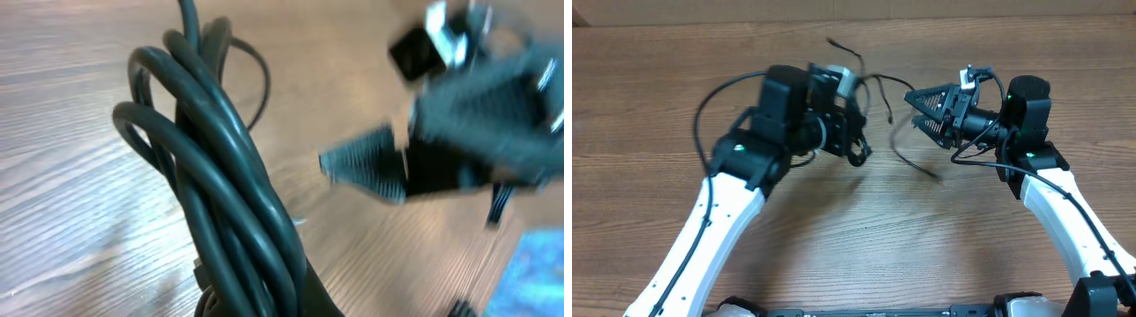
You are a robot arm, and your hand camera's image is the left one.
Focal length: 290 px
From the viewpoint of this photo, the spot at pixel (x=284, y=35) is 55 centimetres away.
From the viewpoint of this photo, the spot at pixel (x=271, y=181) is 42 centimetres away.
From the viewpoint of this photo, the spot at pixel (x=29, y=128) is 30 centimetres away.
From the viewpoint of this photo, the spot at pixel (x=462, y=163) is 18 centimetres away.
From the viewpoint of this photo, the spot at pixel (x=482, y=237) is 64 centimetres away.
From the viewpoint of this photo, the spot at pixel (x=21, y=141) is 29 centimetres away.
